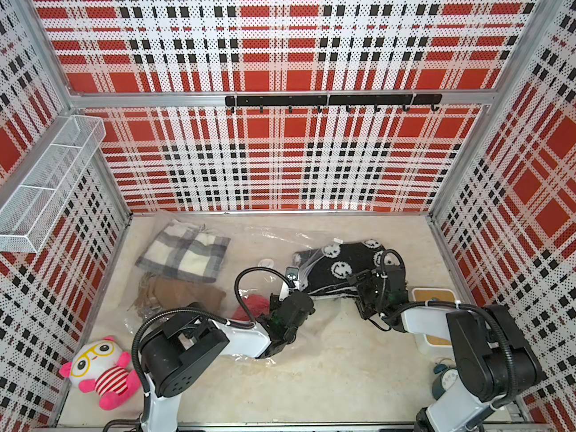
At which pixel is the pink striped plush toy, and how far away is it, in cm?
(99, 367), 79.0 cm
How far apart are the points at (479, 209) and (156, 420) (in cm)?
106.2
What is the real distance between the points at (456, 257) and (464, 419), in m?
0.715
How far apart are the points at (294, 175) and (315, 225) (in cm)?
19.7
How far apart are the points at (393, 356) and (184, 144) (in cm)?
89.4
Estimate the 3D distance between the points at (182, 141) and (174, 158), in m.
0.078
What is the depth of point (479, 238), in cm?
103.1
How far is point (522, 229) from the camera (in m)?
0.855
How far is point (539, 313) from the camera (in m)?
0.804
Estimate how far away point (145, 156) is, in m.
1.084
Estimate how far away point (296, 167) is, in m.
1.147
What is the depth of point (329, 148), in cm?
107.8
